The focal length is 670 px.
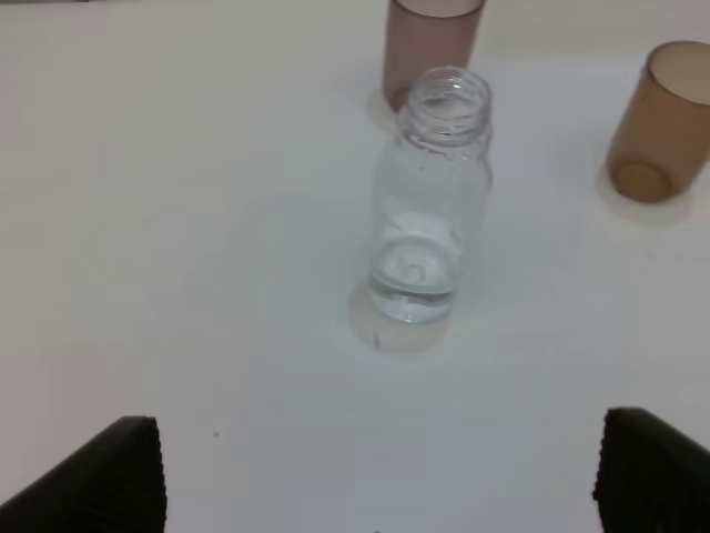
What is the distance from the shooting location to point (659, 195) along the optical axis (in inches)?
18.54

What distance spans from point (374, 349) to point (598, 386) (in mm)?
127

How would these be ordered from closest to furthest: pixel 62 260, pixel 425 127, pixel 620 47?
pixel 425 127
pixel 62 260
pixel 620 47

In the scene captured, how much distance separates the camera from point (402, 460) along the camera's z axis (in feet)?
1.150

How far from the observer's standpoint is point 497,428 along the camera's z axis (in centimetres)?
36.4

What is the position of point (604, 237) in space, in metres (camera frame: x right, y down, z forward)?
(0.168, -0.017, 0.456)

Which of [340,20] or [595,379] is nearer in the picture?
[595,379]

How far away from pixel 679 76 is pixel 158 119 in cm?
37.2

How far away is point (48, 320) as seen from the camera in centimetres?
39.8

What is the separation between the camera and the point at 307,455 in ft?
1.148

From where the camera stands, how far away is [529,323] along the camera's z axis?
40.8 cm

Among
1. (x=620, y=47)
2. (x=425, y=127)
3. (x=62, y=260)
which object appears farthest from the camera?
(x=620, y=47)

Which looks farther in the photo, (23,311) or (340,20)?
(340,20)

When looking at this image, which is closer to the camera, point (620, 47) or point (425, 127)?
point (425, 127)

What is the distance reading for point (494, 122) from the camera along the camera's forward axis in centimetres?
52.9

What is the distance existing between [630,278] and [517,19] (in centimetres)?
30.4

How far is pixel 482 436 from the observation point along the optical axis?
360 mm

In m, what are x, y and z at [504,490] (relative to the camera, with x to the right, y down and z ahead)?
(0.076, 0.115, 0.342)

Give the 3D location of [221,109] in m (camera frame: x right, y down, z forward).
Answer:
(-0.103, -0.119, 0.529)

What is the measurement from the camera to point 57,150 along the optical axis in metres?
0.492

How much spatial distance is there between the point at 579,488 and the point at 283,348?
17.4 centimetres

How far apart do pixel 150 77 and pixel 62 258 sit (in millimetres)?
193

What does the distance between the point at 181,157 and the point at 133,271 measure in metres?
0.108
